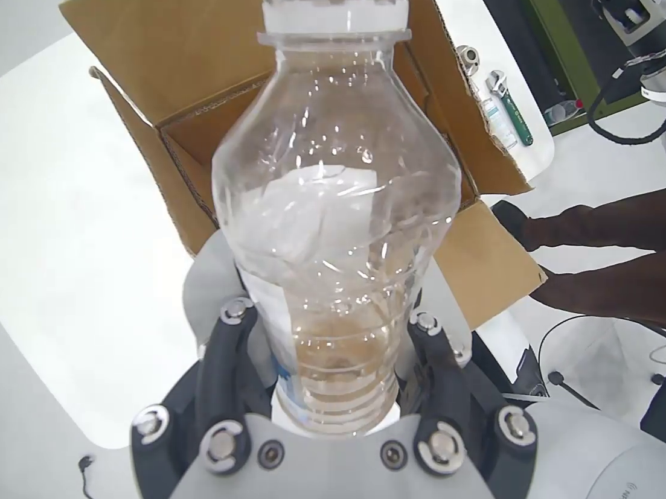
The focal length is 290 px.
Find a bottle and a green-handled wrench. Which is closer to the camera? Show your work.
Bottle: pixel (564, 110), depth ≈ 98.0 cm
Green-handled wrench: pixel (497, 79), depth ≈ 52.7 cm
Depths: 52.7 < 98.0
Closer to the camera: green-handled wrench
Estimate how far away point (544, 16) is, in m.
0.766
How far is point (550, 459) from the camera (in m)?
0.371
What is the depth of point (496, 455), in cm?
6.5
